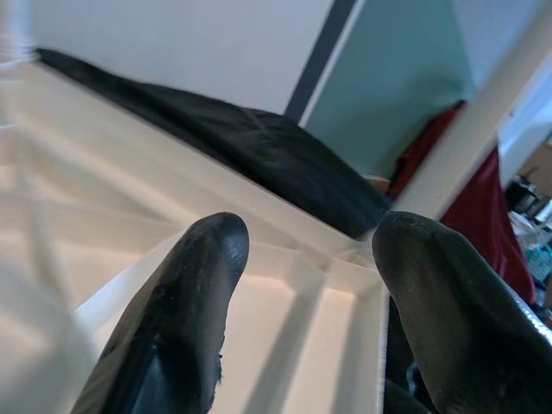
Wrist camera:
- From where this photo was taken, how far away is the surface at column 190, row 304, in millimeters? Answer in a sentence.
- The distance from the camera to the surface at column 190, row 304 is 63 mm.
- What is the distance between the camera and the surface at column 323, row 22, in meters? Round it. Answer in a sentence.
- The surface at column 323, row 22 lies at roughly 0.78 m from the camera.
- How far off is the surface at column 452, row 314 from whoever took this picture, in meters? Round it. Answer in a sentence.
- The camera is separated from the surface at column 452, row 314 by 0.06 m.
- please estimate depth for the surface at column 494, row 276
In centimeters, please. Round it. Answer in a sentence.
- The distance from the camera to the surface at column 494, row 276 is 7 cm.
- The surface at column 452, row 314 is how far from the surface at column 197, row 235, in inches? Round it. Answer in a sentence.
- Taking depth into account, the surface at column 197, row 235 and the surface at column 452, row 314 are 2 in apart.
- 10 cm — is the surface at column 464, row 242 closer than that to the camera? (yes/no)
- Yes.
